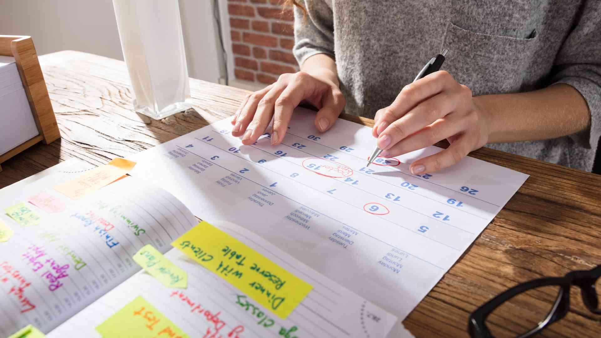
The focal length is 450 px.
Operator: I need to know which is nearer the camera, the calendar page at 338,201 or the green sticky note at 138,322.
a. the green sticky note
b. the calendar page
Robot: a
Operator: What is the maximum extent of the yellow sticky note at 243,268?
a. 5 cm
b. 8 cm
Robot: b
Operator: Measure the orange sticky note at 95,178 to the yellow sticky note at 243,268, straight line.
a. 45 cm
b. 27 cm
c. 16 cm
d. 76 cm
Robot: c
Operator: Distance from camera: which is greater, the pink sticky note at 47,202 or the ballpoint pen at 422,73?
a. the ballpoint pen
b. the pink sticky note
Robot: a
